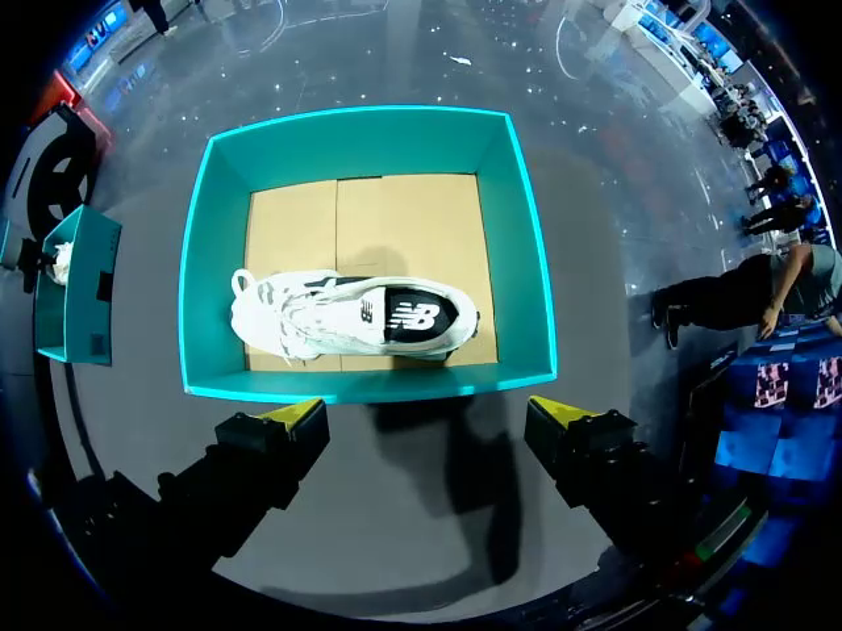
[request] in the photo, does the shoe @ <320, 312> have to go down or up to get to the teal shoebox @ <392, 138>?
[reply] Up.
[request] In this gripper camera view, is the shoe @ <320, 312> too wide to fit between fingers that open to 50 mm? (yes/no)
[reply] Yes.
